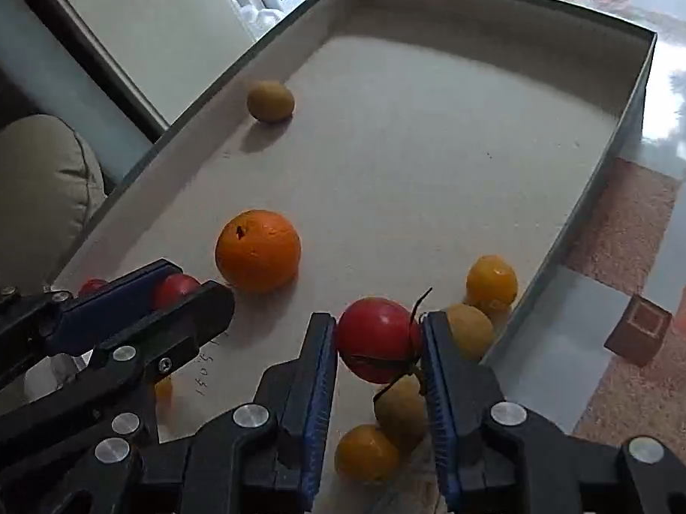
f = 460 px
[request] Please tell me whether the red tomato located at (377, 335) or the tan round fruit located at (268, 100) is farther from the camera. Use a full sentence.
[reply] Of the red tomato located at (377, 335) and the tan round fruit located at (268, 100), the camera is farther from the tan round fruit.
[request] Jaw opening for the red tomato located at (377, 335), in cm? Roughly is fine. Use a full sentence.
[reply] Edge to edge, the red tomato located at (377, 335) spans 2 centimetres.
[request] Estimate how far the tan round fruit located at (268, 100) lies from the red tomato located at (377, 335) in the physical scene. (Unit: cm) Roughly is fine. Use a full sentence.
[reply] The Euclidean distance from the red tomato located at (377, 335) to the tan round fruit located at (268, 100) measures 18 centimetres.
[request] Depth of the yellow fruit located at (368, 456) from the viewer, in cm? Roughly is fine. Use a full sentence.
[reply] In this image, the depth of the yellow fruit located at (368, 456) is roughly 14 centimetres.
